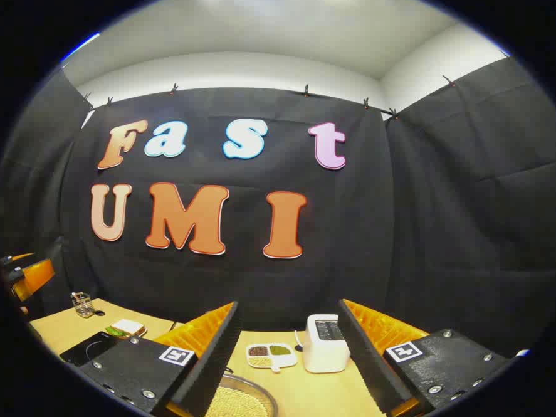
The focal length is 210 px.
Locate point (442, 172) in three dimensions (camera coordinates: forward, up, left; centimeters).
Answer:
(66.5, 19.7, -73.2)

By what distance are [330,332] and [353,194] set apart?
67.6cm

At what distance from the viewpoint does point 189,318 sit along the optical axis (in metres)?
0.697

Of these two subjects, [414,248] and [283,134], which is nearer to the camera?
[414,248]

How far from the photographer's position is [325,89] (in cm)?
145.8

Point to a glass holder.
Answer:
(83, 304)

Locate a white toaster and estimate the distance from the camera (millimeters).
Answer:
[325,351], 369 millimeters

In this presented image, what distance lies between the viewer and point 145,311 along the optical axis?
65.5cm

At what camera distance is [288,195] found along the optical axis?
0.851m

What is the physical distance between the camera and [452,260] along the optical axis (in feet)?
1.746

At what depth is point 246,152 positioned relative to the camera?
859 mm

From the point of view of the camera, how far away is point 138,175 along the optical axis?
754 mm

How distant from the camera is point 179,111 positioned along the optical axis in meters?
0.840

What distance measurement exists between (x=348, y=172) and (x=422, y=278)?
64.7 centimetres

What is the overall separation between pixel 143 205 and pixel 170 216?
155mm

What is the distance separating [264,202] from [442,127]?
972 mm

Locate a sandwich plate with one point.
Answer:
(125, 328)

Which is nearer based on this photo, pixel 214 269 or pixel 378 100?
pixel 214 269

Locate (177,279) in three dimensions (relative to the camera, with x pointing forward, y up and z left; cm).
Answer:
(72.0, -33.5, 42.9)

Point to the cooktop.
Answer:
(90, 347)

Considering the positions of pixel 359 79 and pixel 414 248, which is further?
pixel 359 79
